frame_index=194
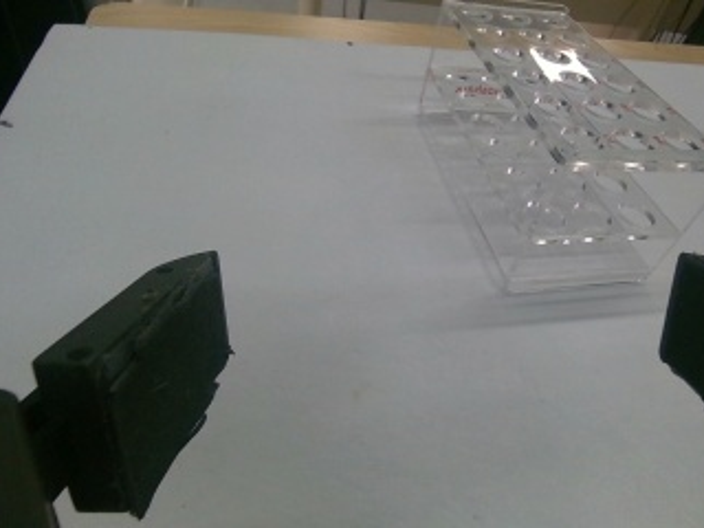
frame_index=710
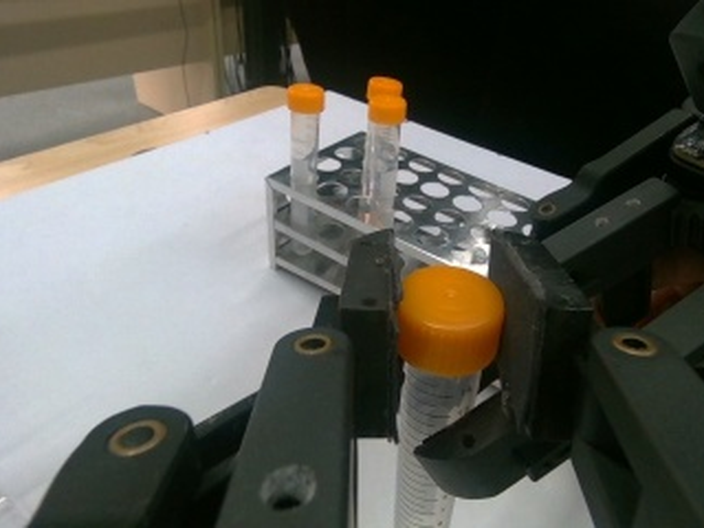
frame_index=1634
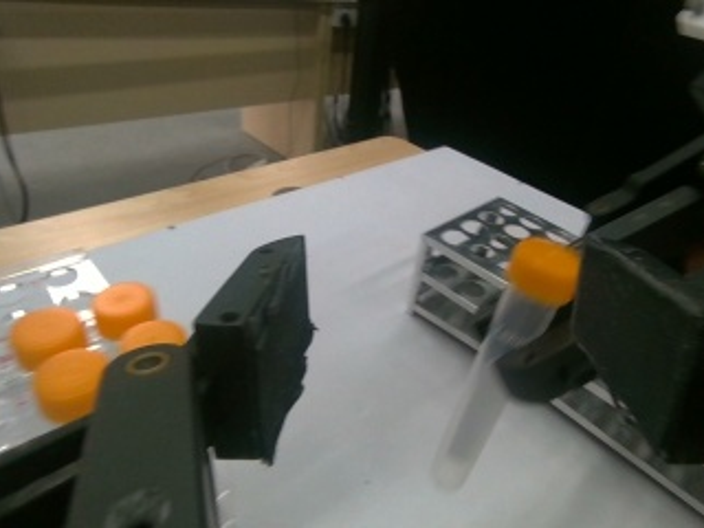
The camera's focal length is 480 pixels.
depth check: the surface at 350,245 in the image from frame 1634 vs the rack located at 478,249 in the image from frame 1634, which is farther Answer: the surface at 350,245 in the image from frame 1634
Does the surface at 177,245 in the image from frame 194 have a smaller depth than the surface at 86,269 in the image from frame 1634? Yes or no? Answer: yes
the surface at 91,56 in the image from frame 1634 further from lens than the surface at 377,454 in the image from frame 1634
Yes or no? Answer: yes
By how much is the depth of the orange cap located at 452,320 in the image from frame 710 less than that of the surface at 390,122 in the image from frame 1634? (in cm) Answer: 155.4 centimeters
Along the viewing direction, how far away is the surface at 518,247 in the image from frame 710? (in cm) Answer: 9.4 centimeters
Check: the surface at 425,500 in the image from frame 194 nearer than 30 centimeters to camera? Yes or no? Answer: yes
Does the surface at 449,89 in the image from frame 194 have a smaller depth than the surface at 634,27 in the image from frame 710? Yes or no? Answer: yes
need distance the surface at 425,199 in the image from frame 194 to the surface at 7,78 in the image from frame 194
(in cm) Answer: 124.0 centimeters
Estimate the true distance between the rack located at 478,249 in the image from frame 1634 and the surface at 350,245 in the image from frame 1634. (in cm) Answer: 15.0 centimeters
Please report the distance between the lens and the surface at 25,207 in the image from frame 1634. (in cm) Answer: 147.3 centimeters
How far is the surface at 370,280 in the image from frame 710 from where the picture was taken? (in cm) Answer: 8.6 centimeters
